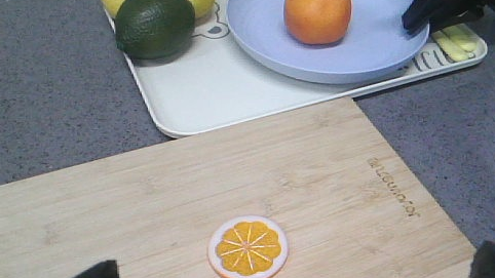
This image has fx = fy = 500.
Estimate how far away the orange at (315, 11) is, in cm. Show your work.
Real size ≈ 7.1 cm
Edges: (283, 11), (350, 11)
Size in the image = 350 − 283 = 67 px
Depth = focal length × real size ÷ size in the image = 500 × 7.1 ÷ 67 = 53.0 cm
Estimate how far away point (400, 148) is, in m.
0.46
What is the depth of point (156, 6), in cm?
48.7
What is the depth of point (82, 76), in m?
0.50
